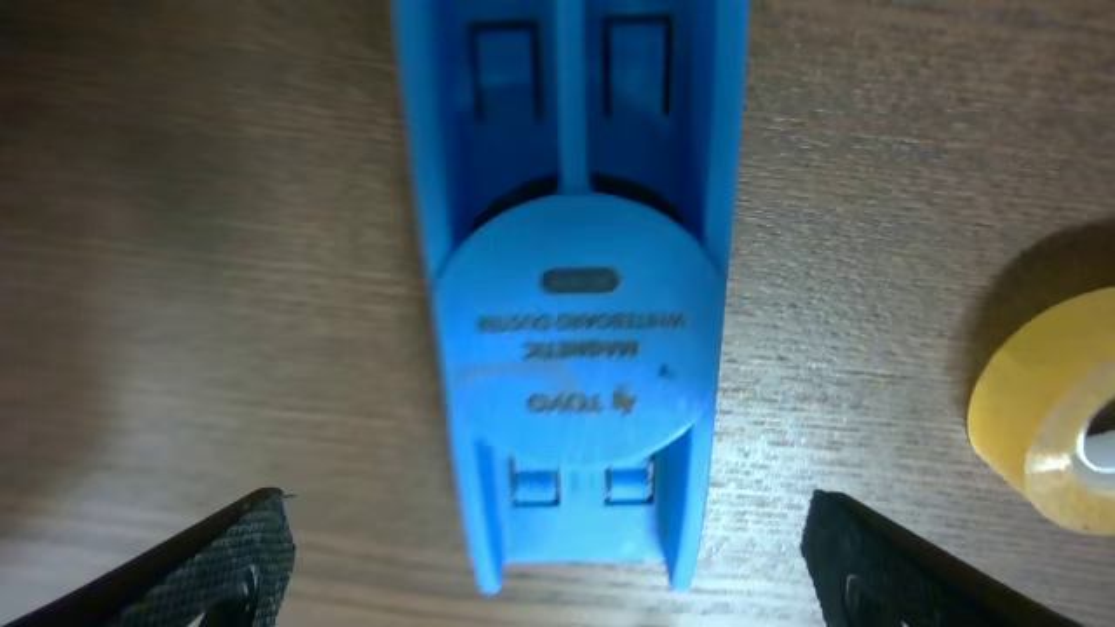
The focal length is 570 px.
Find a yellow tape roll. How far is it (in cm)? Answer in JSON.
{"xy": [1054, 410], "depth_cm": 11.5}
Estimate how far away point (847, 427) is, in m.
0.141
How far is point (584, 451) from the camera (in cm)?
11.0
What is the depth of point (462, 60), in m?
0.097
